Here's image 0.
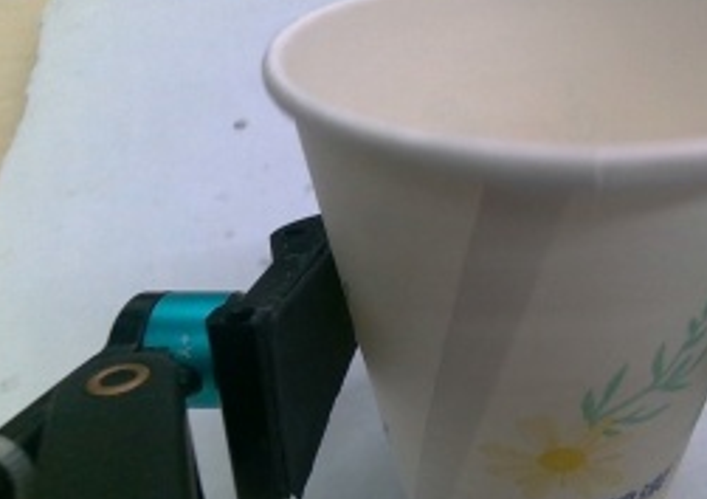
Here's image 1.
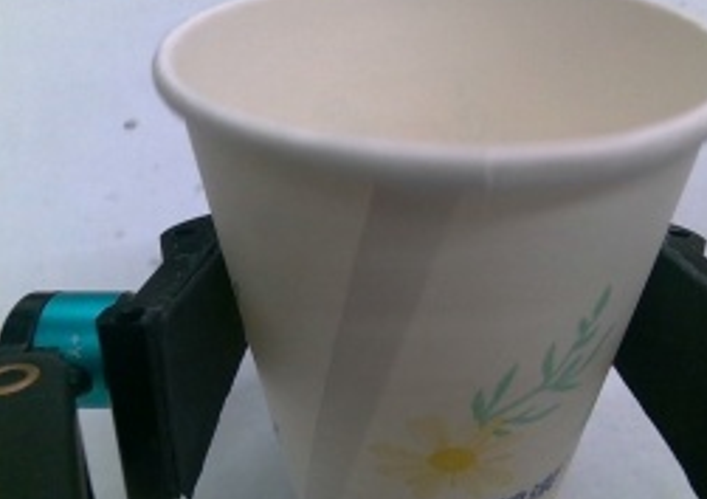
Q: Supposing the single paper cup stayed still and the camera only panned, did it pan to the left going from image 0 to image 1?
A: no
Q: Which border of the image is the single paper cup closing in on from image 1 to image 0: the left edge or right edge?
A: right edge
